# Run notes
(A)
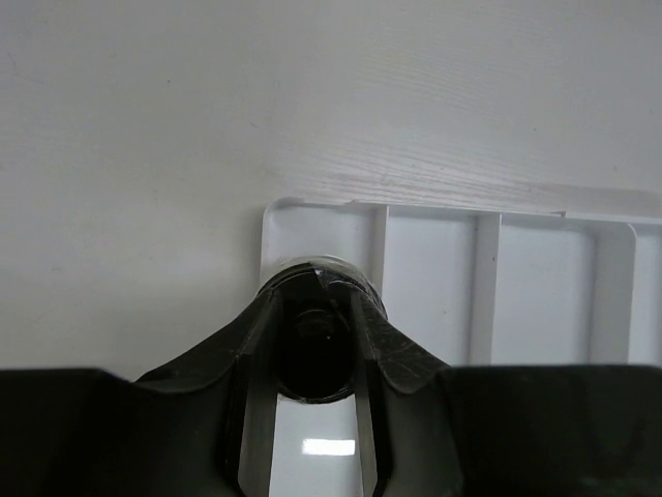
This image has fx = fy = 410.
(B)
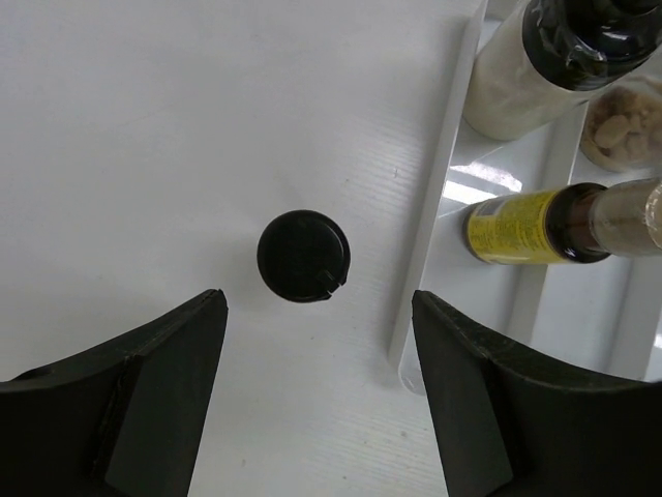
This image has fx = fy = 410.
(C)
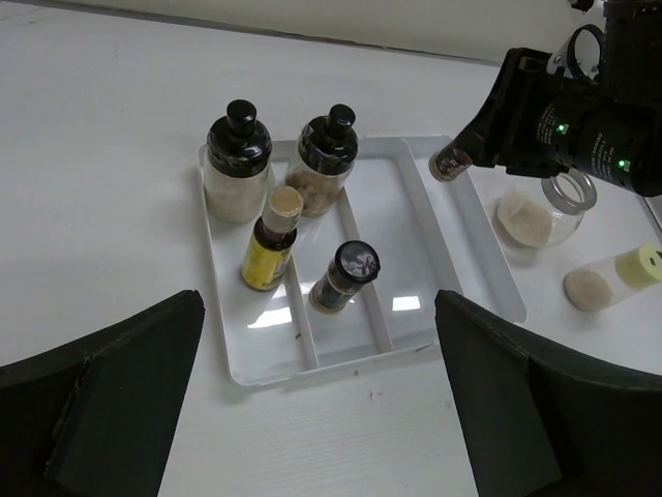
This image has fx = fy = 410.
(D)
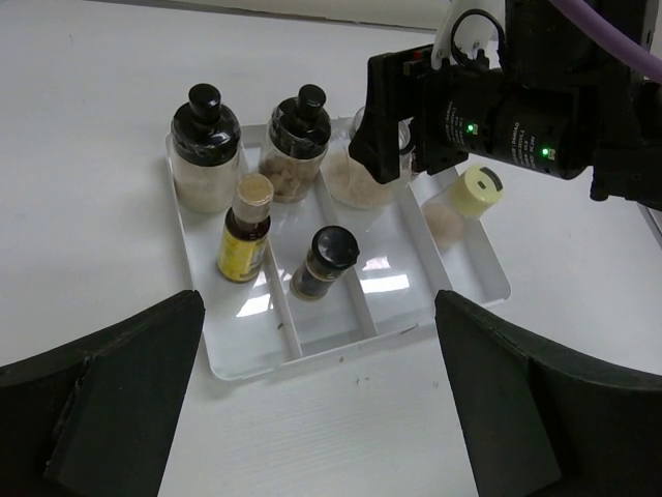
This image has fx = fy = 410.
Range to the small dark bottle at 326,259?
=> 33.3 cm.
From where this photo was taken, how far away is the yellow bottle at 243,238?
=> 32.3 cm.
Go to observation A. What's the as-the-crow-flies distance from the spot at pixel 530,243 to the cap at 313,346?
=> 22.9 cm.
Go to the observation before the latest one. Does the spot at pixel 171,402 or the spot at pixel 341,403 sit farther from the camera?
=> The spot at pixel 341,403.
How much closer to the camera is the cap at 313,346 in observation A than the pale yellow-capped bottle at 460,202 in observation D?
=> 27.3 cm.
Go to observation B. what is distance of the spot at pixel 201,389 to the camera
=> 12.3 cm.
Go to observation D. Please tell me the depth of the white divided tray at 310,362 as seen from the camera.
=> 40.2 cm.
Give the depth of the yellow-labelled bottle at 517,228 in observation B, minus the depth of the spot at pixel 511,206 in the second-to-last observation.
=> -32.8 cm.
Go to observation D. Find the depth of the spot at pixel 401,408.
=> 41.2 cm.
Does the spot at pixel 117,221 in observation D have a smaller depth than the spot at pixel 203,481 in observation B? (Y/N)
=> N.
